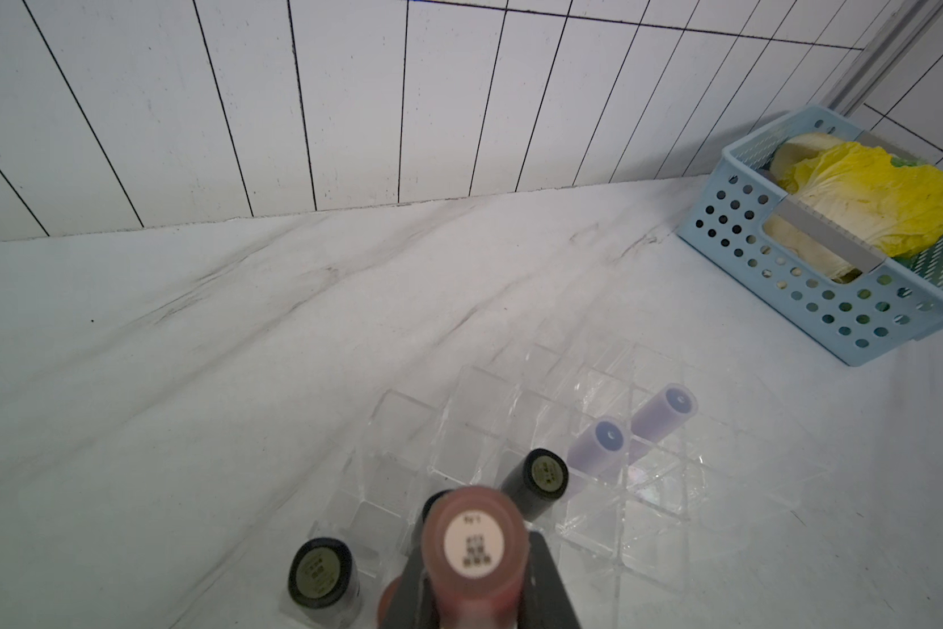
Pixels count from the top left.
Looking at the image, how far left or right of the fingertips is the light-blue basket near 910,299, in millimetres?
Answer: right by 332
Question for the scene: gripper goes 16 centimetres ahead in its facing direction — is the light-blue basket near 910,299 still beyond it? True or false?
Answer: True.
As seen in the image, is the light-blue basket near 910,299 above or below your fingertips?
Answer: Above.
